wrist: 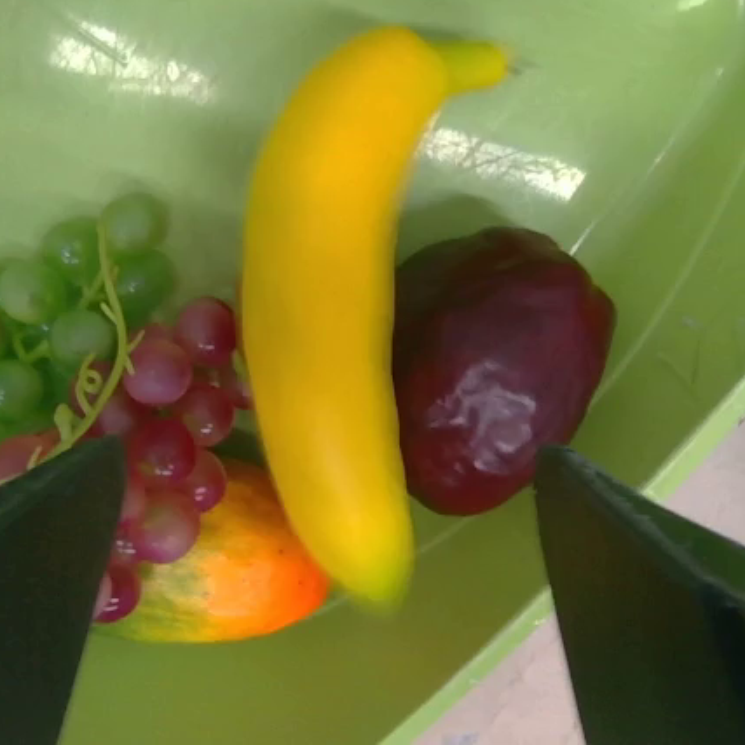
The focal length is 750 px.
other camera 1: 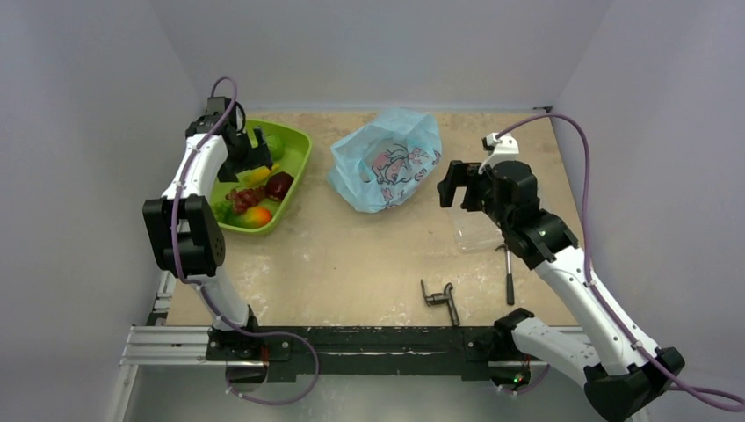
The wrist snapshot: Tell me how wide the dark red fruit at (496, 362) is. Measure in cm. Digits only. 6.0
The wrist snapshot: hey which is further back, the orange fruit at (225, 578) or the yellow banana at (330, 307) orange fruit
